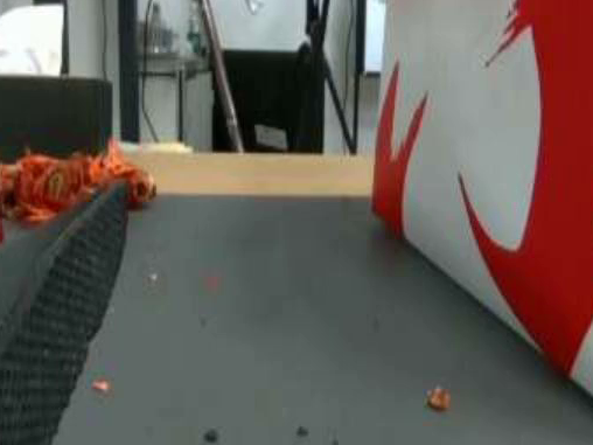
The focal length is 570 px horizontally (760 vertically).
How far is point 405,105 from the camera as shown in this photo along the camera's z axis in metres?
0.373

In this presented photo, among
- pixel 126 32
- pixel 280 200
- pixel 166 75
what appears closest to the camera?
pixel 280 200

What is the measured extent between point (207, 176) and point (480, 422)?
436 mm

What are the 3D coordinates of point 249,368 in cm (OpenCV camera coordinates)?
(-2.1, 5.0, 26.4)

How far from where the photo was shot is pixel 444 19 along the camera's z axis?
314mm

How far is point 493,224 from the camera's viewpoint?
28.4cm

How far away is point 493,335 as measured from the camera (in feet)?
0.962

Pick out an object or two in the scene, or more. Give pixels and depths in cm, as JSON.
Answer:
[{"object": "takeout bag", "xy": [569, 47], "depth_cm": 22.0}]

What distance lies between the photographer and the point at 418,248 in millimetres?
384

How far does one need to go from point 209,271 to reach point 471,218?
0.545 feet

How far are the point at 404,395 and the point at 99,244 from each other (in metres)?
0.165

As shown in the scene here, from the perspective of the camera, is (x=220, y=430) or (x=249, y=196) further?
(x=249, y=196)

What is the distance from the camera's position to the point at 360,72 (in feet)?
8.279

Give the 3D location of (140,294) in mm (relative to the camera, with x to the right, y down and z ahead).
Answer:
(-90, 31, 335)

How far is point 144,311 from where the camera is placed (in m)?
0.316

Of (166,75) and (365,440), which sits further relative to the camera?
(166,75)

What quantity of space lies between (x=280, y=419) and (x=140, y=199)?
0.307 m

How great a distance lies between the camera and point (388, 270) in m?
0.373
